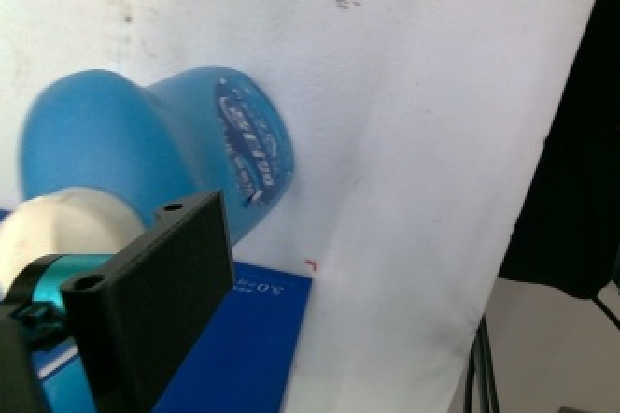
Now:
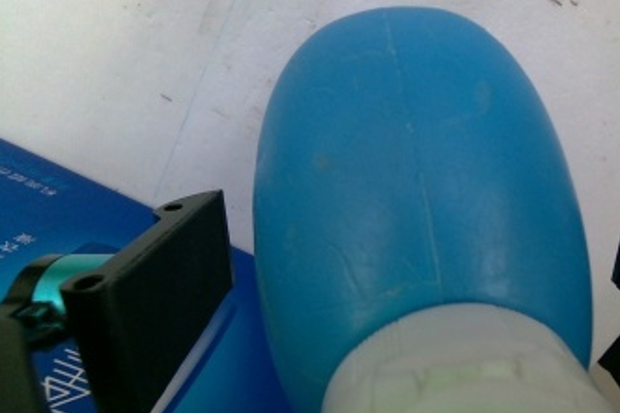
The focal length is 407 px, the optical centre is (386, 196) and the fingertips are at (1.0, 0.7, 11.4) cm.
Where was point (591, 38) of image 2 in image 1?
[381, 24]
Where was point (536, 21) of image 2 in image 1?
[334, 24]
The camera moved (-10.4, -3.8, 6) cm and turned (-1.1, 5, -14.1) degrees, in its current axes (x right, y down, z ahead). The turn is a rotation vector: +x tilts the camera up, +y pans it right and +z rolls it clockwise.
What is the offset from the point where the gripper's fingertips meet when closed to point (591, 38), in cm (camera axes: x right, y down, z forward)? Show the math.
In image 1: (381, 24)
Lens distortion: small
Without the rotation = (381, 24) rotated by (1.1, -5, 14.1) degrees = (389, 14)
Disparity in x = 389 - 591 = -202 px
Pixels from centre = 389 - 386 = 3 px
Depth = (focal length * move right - pixels from centre * move ahead) / disparity = (407 * (-10.4) - 3 * 6) / (-202) = (-4232.8 - 18) / (-202) = -4250.8 / (-202) = 21.0 cm
Right of the camera = (x - centre x) * depth / focal length = (591 - 386) * 21.0 / 407 = 10.6 cm
Down from the camera = (y - centre y) * depth / focal length = (38 - 196) * 21.0 / 407 = -8.2 cm
Offset = (right, down, depth) - fingertips = (10.6, -8.2, 21.0) - (1.0, 0.7, 11.4) = (9.6, -8.9, 9.6) cm
Between the fingers? no
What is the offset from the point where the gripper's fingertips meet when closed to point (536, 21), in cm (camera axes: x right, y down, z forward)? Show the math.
In image 1: (334, 24)
Lens distortion: small
Without the rotation = (334, 24) rotated by (1.1, -5, 14.1) degrees = (343, 1)
Disparity in x = 343 - 536 = -193 px
Pixels from centre = 343 - 386 = -43 px
Depth = (focal length * move right - pixels from centre * move ahead) / disparity = (407 * (-10.4) - (-43) * 6) / (-193) = (-4232.8 - (-258)) / (-193) = -3974.8 / (-193) = 20.6 cm
Right of the camera = (x - centre x) * depth / focal length = (536 - 386) * 20.6 / 407 = 7.6 cm
Down from the camera = (y - centre y) * depth / focal length = (21 - 196) * 20.6 / 407 = -8.9 cm
Offset = (right, down, depth) - fingertips = (7.6, -8.9, 20.6) - (1.0, 0.7, 11.4) = (6.6, -9.6, 9.2) cm
Between the fingers? no
